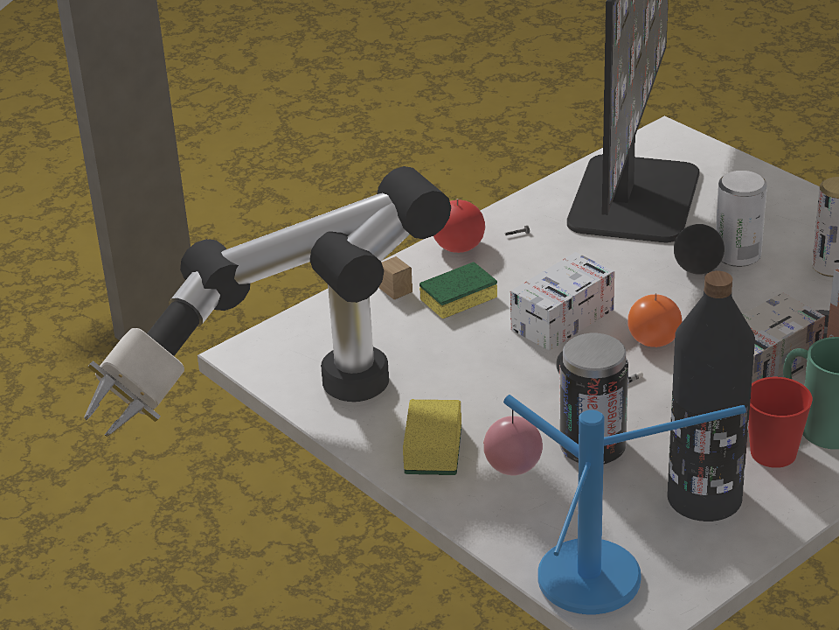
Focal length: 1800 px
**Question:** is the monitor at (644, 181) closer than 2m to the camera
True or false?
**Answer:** false

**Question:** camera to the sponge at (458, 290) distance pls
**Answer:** The camera depth at the sponge at (458, 290) is 2.45m.

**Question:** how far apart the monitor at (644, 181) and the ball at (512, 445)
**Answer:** In the real scene, the monitor at (644, 181) and the ball at (512, 445) are separated by 0.83m, point to point.

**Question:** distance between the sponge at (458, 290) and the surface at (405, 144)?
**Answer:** The surface at (405, 144) lies at a distance from the sponge at (458, 290) of about 2.06m.

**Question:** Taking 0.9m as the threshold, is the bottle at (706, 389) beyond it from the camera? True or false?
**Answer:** true

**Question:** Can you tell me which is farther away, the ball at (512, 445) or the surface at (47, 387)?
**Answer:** Of the ball at (512, 445) and the surface at (47, 387), the more remote from the camera is the surface at (47, 387).

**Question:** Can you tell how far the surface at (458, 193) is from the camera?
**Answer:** The surface at (458, 193) lies at roughly 4.27m from the camera.

